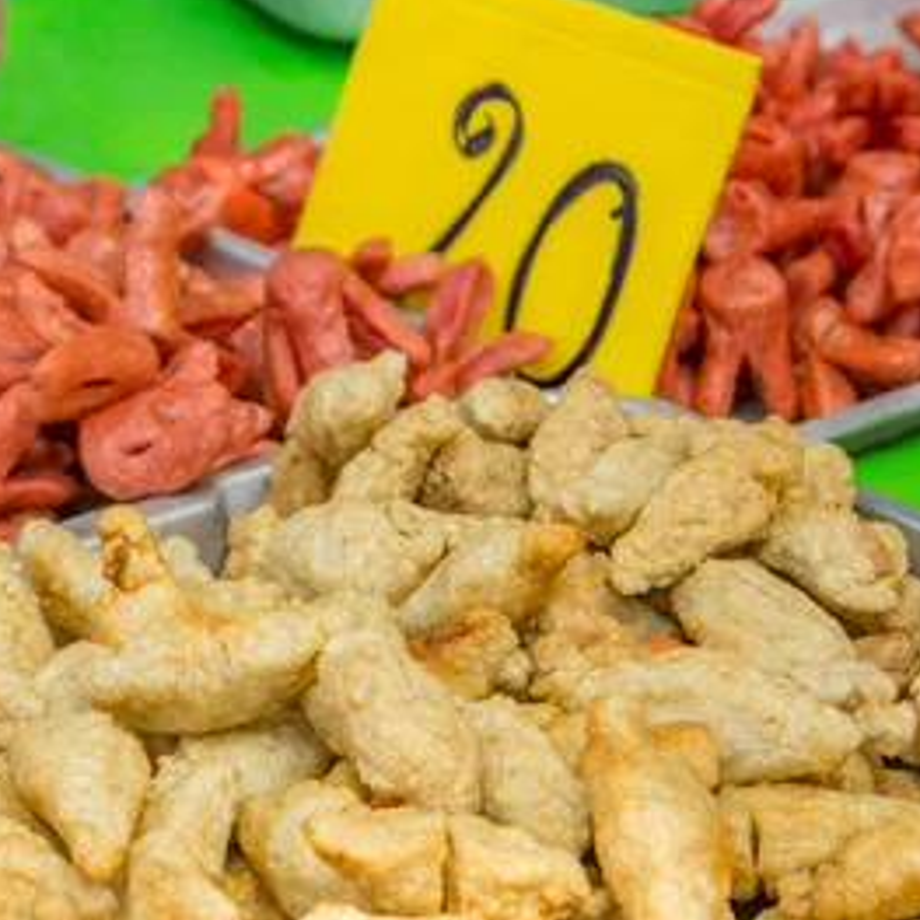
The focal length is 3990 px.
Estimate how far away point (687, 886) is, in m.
0.743
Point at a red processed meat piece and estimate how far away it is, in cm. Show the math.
Pixel: (169, 439)
Edges: (82, 460), (271, 414)
Size in pixels = sqrt((271 - 82)**2 + (460 - 414)**2) = 195 px
Actual size ~ 4.6 cm
Depth = focal length * actual size / size in pixels = 3990 * 4.6 / 195 = 94.1 cm
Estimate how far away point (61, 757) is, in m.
0.784
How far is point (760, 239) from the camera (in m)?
1.040
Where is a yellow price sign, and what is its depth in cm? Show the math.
Pixel: (533, 152)
Edges: (362, 33), (690, 260)
Size in pixels = sqrt((690 - 362)**2 + (260 - 33)**2) = 399 px
Actual size ~ 10.3 cm
Depth = focal length * actual size / size in pixels = 3990 * 10.3 / 399 = 103.0 cm
